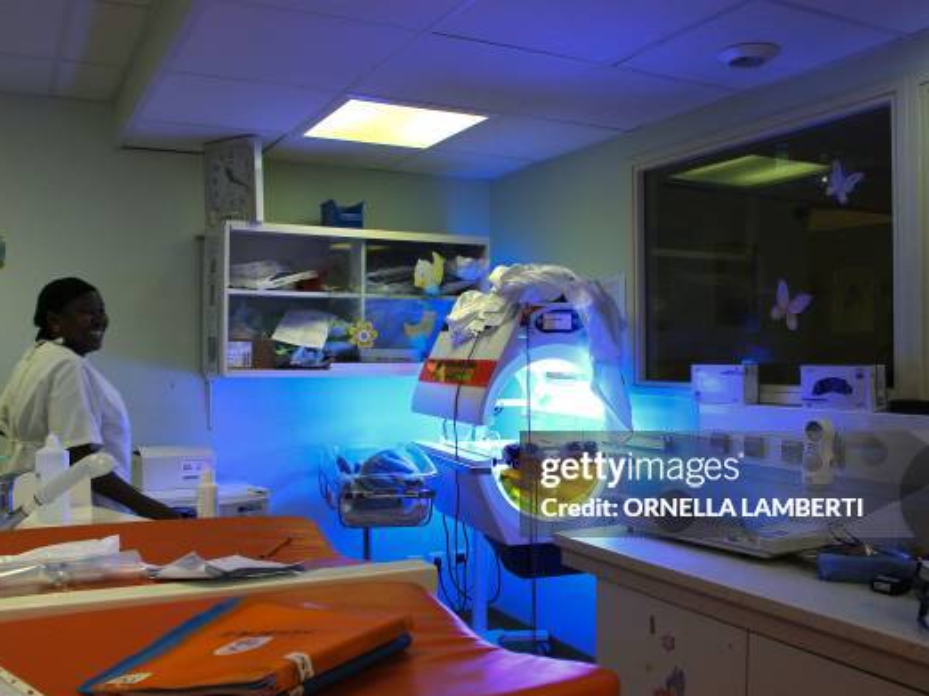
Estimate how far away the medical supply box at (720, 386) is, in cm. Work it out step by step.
Opposite edges: (691, 385), (758, 384)
True size: about 23.1 cm
Size in pixels = sqrt((758 - 691)^2 + (385 - 384)^2) = 67 px
Focal length: about 840 px
Distance = focal length * true size / size in pixels = 840 * 23.1 / 67 = 289.6 cm
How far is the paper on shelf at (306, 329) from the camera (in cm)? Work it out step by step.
Opposite edges: (274, 330), (331, 329)
True size: about 25.5 cm
Size in pixels = sqrt((331 - 274)^2 + (330 - 329)^2) = 57 px
Distance = focal length * true size / size in pixels = 840 * 25.5 / 57 = 375.8 cm
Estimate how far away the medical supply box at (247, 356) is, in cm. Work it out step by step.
Opposite edges: (225, 356), (275, 353)
True size: about 21.3 cm
Size in pixels = sqrt((275 - 225)^2 + (356 - 353)^2) = 50 px
Distance = focal length * true size / size in pixels = 840 * 21.3 / 50 = 357.8 cm
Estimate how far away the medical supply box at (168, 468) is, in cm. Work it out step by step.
Opposite edges: (133, 469), (214, 466)
True size: about 32.6 cm
Size in pixels = sqrt((214 - 133)^2 + (469 - 466)^2) = 81 px
Distance = focal length * true size / size in pixels = 840 * 32.6 / 81 = 338.1 cm
